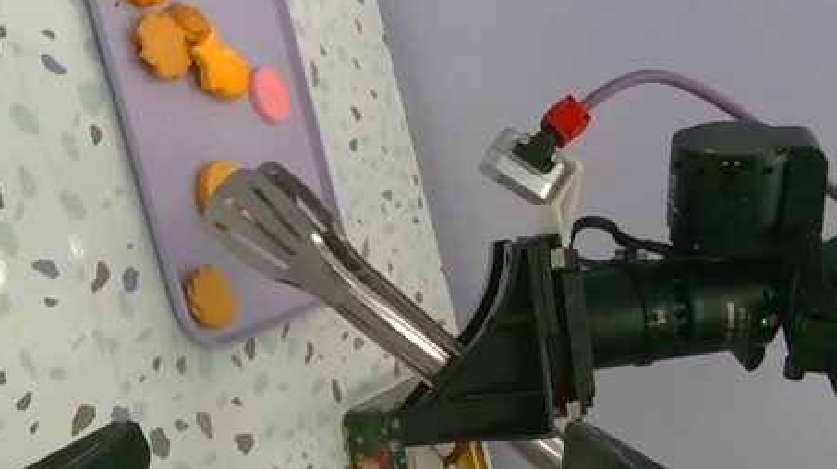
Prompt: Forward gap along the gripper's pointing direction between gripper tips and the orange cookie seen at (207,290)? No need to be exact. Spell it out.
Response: two hundred thirty-eight millimetres

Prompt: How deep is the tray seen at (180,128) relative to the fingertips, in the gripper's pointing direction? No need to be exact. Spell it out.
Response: three hundred thirty-five millimetres

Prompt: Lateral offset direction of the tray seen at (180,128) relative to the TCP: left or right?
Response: left

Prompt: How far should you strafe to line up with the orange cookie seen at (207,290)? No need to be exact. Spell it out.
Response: one hundred seven millimetres to the left

